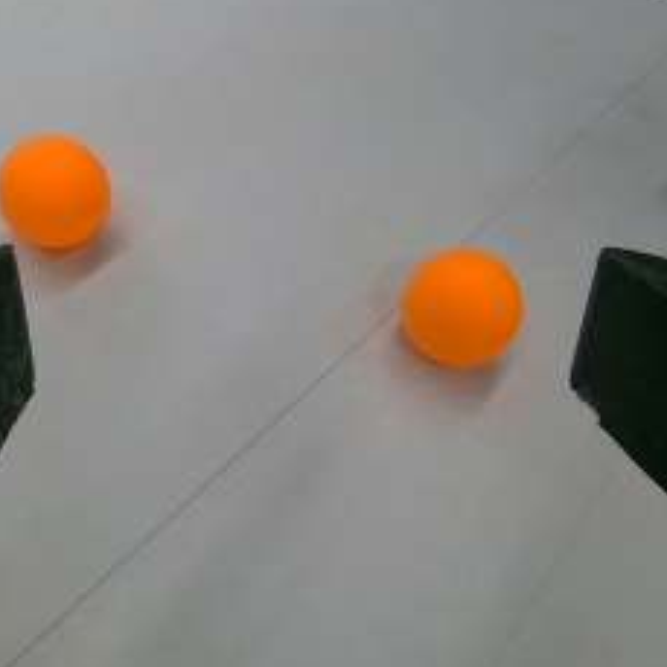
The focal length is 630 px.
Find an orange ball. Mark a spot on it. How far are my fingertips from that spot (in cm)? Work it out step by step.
Where the fingertips would meet: at (289, 304), depth ≈ 10.8 cm
Orange ball: at (53, 190), depth ≈ 21.4 cm
Forward = object depth - fingertip depth = 21.4 - 10.8 = 10.6 cm
Right of the fingertips ≈ -7.5 cm
Down from the fingertips ≈ -4.3 cm
Straight-line distance = √(forward² + right² + down²) = √(10.6² + (-7.5)² + (-4.3)²) = 13.7 cm
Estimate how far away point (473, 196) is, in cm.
28.3
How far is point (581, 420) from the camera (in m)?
0.221
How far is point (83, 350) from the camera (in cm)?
21.4
